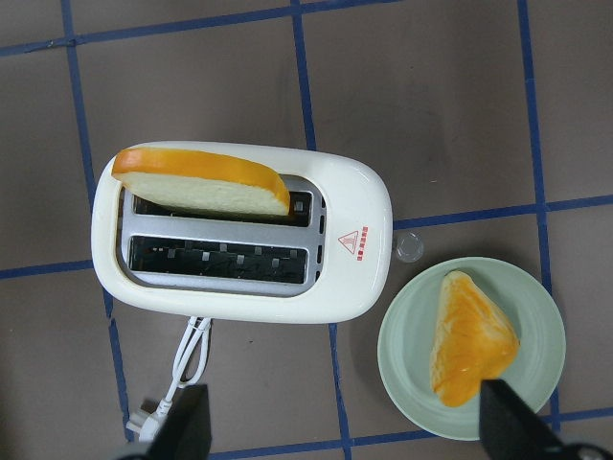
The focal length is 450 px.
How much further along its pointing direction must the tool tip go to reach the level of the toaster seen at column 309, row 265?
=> Approx. 167 millimetres.
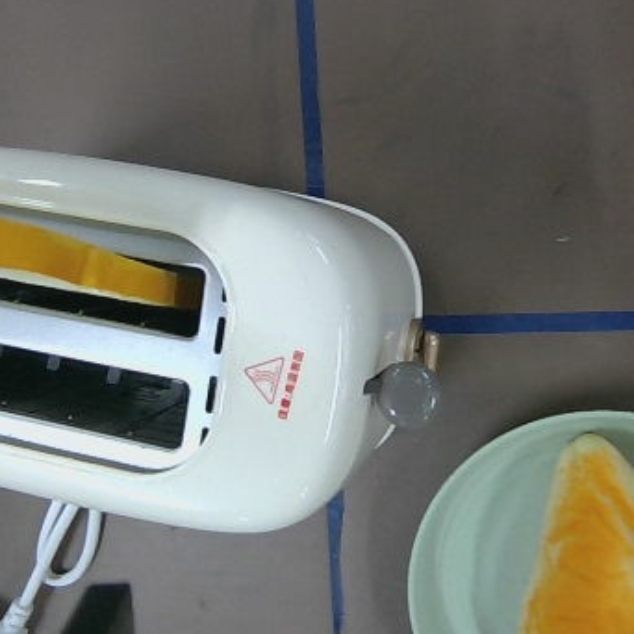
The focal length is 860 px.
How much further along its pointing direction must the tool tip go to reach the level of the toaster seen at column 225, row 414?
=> Approx. 146 millimetres.
